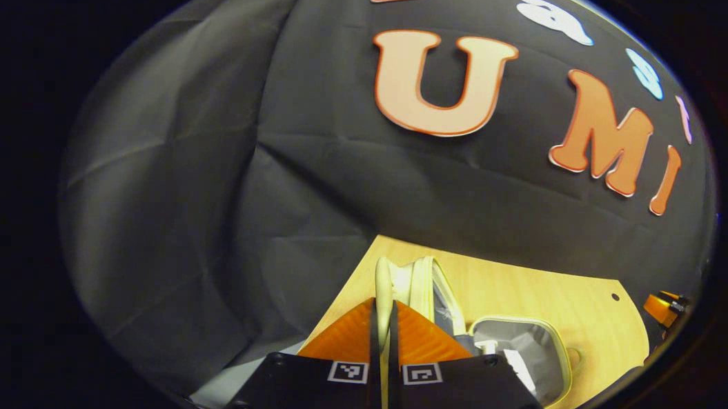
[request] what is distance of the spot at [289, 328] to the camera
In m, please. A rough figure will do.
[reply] 0.68 m.
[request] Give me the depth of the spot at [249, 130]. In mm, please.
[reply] 576 mm.
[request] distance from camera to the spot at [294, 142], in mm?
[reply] 643 mm.
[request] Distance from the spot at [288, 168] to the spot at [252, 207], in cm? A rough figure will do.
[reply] 18 cm.
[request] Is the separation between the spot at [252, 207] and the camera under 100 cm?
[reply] Yep.
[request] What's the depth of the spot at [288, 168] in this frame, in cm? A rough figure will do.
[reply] 67 cm.
